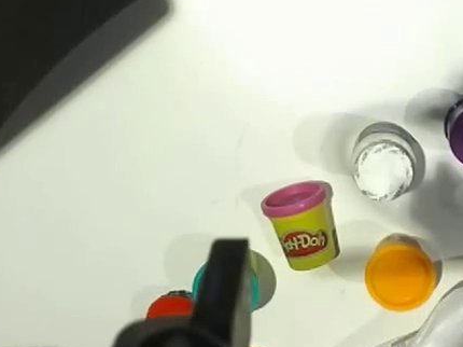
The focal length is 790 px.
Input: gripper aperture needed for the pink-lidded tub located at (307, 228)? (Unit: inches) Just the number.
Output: 1.8
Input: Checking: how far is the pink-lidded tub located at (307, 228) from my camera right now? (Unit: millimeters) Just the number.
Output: 586
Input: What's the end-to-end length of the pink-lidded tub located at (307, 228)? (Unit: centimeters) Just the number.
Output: 6.7
